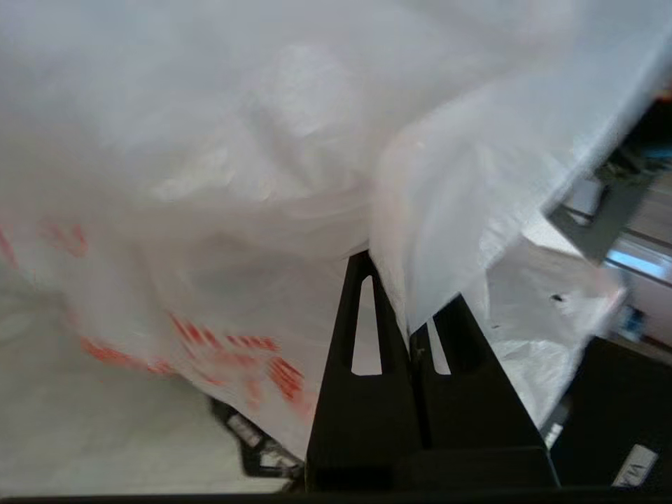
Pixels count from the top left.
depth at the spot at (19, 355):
26 inches.
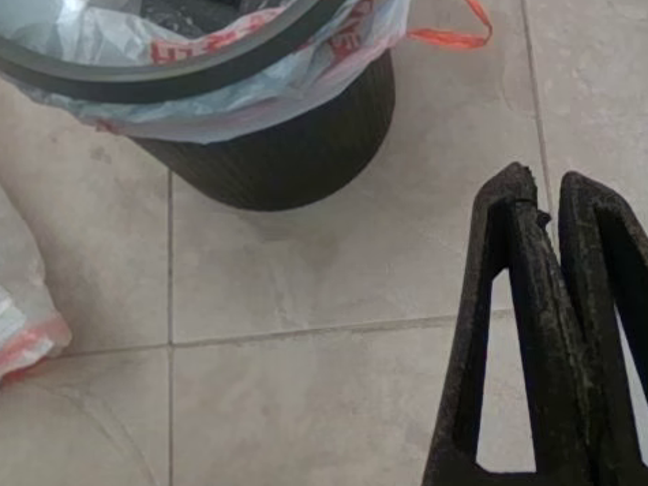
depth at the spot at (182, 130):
20 inches.
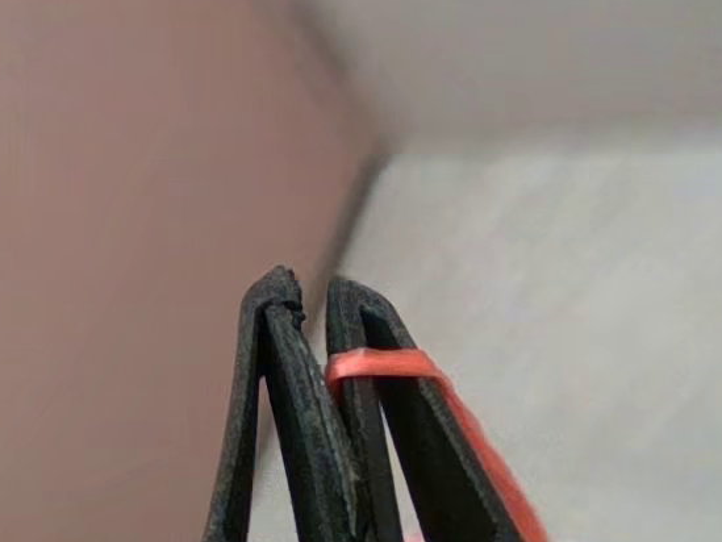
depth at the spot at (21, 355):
33 inches.
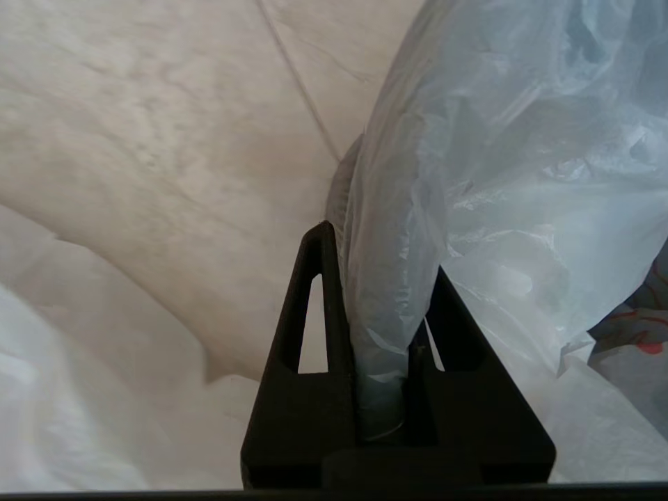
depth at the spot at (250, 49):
14 inches.
